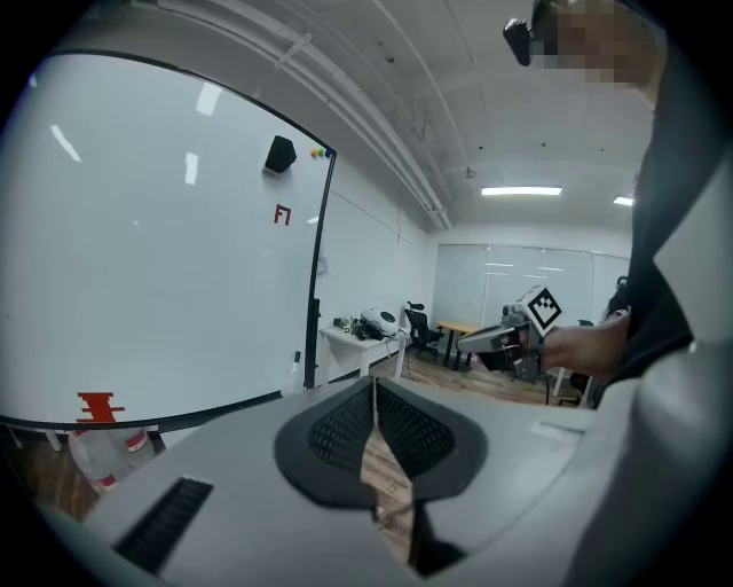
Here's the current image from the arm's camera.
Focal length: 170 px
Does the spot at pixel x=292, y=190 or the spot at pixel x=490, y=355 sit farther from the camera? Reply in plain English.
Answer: Of the spot at pixel x=292, y=190 and the spot at pixel x=490, y=355, the more remote from the camera is the spot at pixel x=292, y=190.
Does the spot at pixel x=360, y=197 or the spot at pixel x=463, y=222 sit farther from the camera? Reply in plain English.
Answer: Of the spot at pixel x=360, y=197 and the spot at pixel x=463, y=222, the more remote from the camera is the spot at pixel x=463, y=222.
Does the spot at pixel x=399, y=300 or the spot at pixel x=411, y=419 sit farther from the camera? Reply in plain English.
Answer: Of the spot at pixel x=399, y=300 and the spot at pixel x=411, y=419, the more remote from the camera is the spot at pixel x=399, y=300.
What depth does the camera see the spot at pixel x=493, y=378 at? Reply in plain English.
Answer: The camera's distance to the spot at pixel x=493, y=378 comes out to 2.27 m.
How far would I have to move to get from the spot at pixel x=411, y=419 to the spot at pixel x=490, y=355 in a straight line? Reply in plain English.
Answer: The estimated distance from the spot at pixel x=490, y=355 to the spot at pixel x=411, y=419 is 0.31 m.
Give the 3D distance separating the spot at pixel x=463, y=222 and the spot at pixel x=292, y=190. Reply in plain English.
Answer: The segment joining the spot at pixel x=463, y=222 and the spot at pixel x=292, y=190 has a length of 3.91 m.
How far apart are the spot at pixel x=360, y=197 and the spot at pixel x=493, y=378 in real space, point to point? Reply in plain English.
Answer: The spot at pixel x=493, y=378 lies at a distance from the spot at pixel x=360, y=197 of about 3.36 m.
